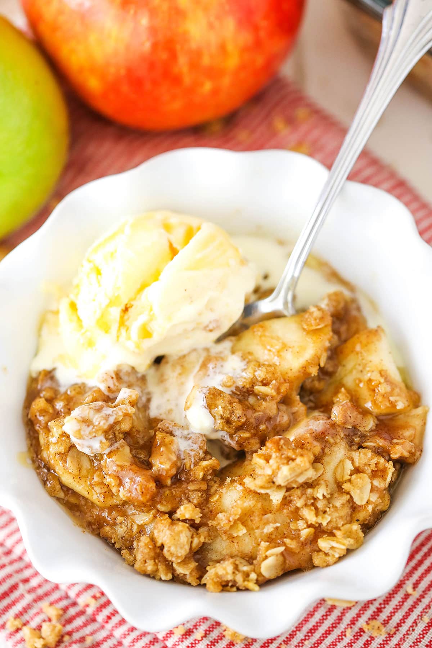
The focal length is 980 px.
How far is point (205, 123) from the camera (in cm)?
31.9
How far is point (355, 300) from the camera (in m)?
0.27
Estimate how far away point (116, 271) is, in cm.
24.9
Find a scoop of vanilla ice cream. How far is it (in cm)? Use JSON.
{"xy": [145, 297], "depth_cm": 24.9}
